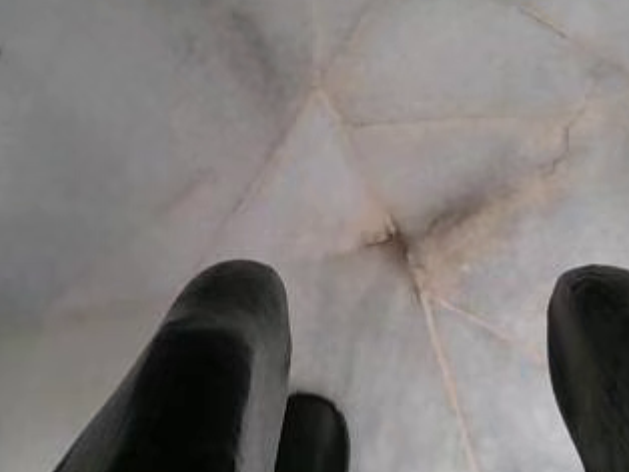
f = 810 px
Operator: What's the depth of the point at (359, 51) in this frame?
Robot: roughly 67.2 cm
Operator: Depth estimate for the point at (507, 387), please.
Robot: roughly 63.8 cm
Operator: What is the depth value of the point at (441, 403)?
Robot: roughly 63.6 cm
